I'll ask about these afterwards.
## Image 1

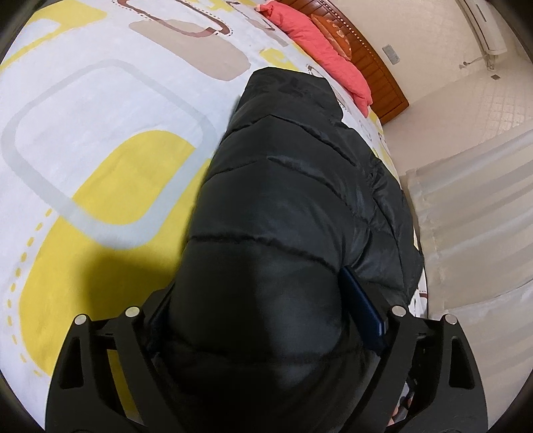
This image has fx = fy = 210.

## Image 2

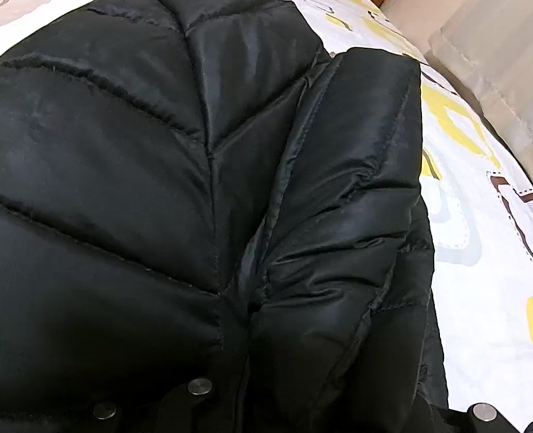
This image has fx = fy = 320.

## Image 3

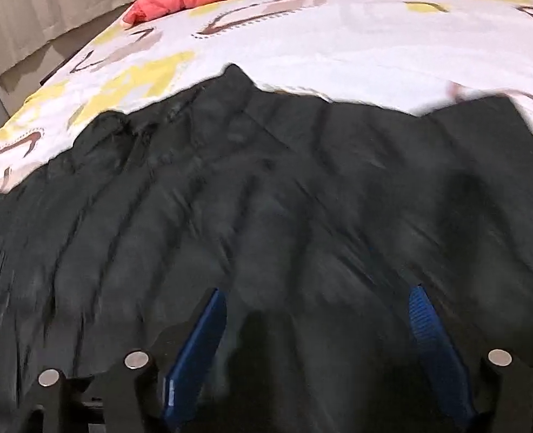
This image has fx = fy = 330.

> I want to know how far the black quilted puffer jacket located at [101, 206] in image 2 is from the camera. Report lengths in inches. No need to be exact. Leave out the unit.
4
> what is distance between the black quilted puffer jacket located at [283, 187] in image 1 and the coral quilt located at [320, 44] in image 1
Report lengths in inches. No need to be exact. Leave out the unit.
45
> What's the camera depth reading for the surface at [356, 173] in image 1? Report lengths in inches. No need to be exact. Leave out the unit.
5
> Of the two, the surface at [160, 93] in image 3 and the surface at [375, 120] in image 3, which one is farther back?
surface at [160, 93] in image 3
